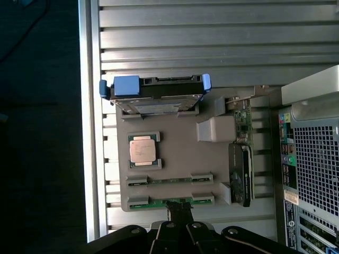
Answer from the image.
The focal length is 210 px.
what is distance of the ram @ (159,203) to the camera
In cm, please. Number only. 35.1
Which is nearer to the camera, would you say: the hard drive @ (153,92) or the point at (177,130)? hard drive @ (153,92)
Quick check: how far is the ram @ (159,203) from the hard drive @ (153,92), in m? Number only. 0.207
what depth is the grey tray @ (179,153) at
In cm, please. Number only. 36.7
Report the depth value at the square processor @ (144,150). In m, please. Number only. 0.353
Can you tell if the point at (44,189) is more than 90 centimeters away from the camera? Yes
